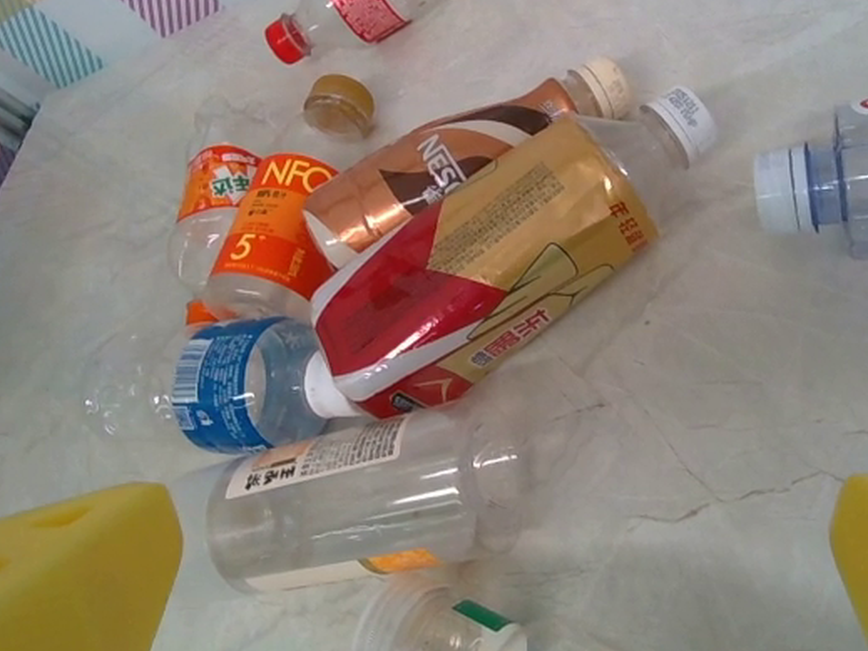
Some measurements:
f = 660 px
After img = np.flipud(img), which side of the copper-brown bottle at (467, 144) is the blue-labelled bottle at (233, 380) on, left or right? left
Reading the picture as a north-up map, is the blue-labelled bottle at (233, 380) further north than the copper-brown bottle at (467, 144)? no
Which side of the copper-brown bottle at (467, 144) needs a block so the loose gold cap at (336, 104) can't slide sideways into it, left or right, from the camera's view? left
